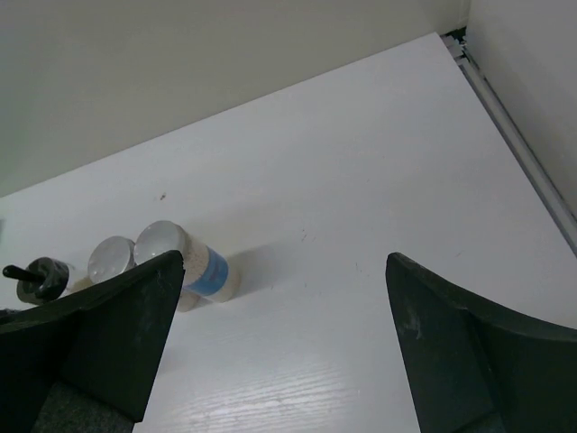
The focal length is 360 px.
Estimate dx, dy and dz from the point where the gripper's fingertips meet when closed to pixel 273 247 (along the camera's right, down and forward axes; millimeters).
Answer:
(-27, 28, 352)

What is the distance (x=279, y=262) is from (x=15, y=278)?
334 millimetres

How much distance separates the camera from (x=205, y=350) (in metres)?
0.464

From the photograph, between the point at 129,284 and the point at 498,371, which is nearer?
the point at 498,371

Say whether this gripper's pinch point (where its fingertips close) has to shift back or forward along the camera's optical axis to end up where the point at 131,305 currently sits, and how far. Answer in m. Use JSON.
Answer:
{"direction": "back", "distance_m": 0.043}

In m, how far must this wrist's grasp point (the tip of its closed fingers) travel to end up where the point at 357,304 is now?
0.308

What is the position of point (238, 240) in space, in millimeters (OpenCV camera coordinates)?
(-86, 39, 525)

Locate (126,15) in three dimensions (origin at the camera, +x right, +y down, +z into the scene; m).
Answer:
(-0.233, -0.272, 0.480)

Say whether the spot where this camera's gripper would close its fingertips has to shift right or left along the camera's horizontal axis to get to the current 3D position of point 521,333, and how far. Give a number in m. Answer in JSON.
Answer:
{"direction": "right", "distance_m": 0.046}

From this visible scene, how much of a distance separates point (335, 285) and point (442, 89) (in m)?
0.339

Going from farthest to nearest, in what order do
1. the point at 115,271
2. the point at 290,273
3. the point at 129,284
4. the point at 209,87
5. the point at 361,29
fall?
the point at 209,87
the point at 361,29
the point at 290,273
the point at 115,271
the point at 129,284

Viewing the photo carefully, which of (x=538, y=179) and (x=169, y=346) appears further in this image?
(x=169, y=346)

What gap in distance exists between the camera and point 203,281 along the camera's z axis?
16.52 inches

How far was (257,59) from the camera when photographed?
0.579m

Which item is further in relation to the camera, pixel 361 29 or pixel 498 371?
pixel 361 29

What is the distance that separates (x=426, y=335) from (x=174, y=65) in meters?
0.583

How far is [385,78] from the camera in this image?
0.579 m

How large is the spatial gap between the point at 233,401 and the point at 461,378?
0.412 metres

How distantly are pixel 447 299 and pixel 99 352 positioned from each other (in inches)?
3.56

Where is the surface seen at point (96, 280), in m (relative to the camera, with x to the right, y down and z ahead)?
(-0.216, 0.071, 0.379)

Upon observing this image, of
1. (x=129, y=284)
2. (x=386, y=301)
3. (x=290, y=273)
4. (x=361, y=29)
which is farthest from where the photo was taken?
(x=361, y=29)

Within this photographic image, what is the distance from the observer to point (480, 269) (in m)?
0.408

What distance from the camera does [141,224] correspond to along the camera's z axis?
59.6 cm

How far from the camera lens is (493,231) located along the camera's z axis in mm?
422

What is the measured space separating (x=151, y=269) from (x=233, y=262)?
1.291 ft

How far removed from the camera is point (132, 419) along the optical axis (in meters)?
0.107

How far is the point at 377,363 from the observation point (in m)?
0.398
